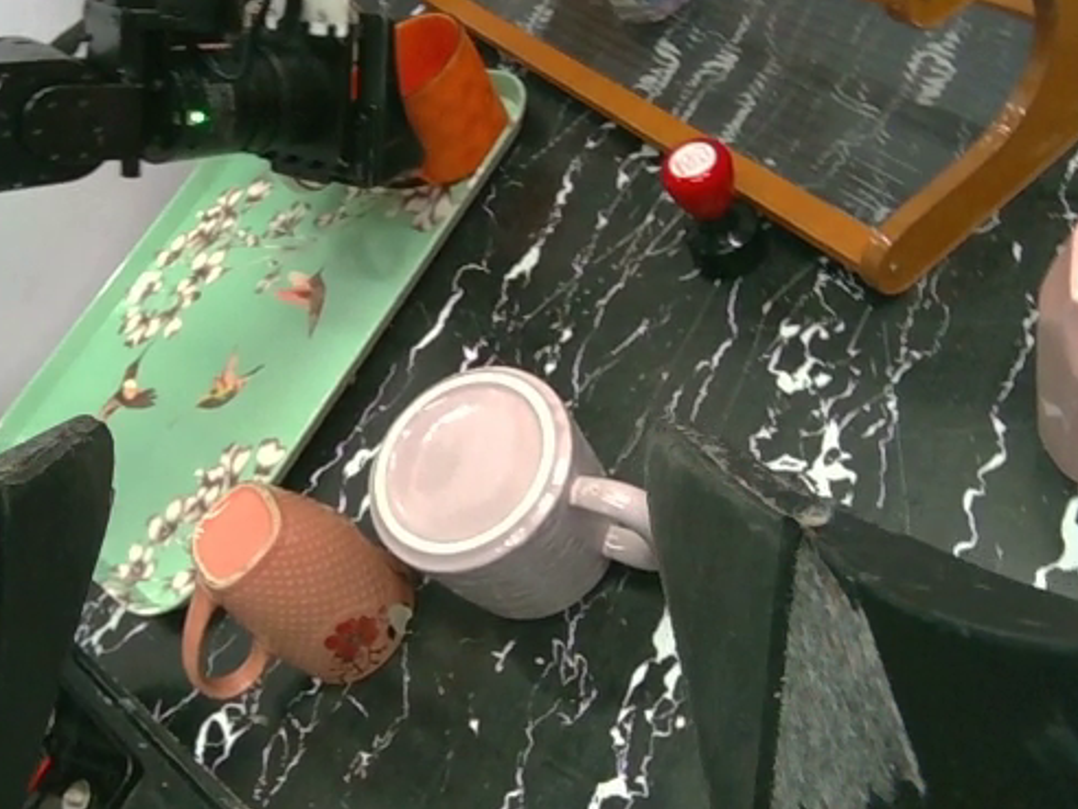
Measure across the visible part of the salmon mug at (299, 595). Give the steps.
Actual size: about 9.0 cm
Edges: (299, 494), (299, 669)
Apparent size = 669 - 494 = 175 px
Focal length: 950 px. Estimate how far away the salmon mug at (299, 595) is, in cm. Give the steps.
Depth = focal length * actual size / apparent size = 950 * 9.0 / 175 = 48.9 cm
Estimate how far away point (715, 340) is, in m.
0.499
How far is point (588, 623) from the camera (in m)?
0.447
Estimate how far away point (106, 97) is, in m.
0.435
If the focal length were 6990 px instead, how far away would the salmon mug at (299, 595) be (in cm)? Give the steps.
Depth = focal length * actual size / apparent size = 6990 * 9.0 / 175 = 359.5 cm
